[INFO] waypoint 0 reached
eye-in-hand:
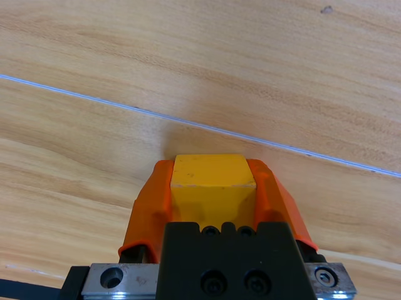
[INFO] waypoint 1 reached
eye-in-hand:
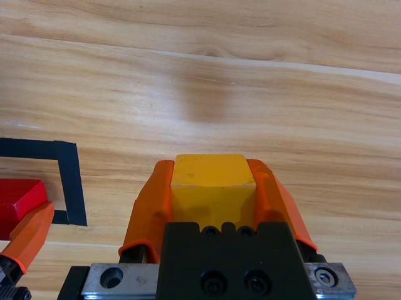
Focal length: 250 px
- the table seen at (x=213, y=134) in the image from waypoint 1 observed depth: 23 centimetres
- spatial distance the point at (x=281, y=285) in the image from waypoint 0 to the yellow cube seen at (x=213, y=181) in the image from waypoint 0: 6 centimetres
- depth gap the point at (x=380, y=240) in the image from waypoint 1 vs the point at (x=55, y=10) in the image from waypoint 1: 12 centimetres
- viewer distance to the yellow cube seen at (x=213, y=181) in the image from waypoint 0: 11 centimetres
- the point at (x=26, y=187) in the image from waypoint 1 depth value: 23 centimetres
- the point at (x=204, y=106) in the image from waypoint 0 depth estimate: 14 centimetres
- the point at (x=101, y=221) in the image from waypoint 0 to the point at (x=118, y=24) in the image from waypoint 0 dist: 12 centimetres
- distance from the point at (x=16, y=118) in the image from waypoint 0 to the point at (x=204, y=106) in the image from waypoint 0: 11 centimetres
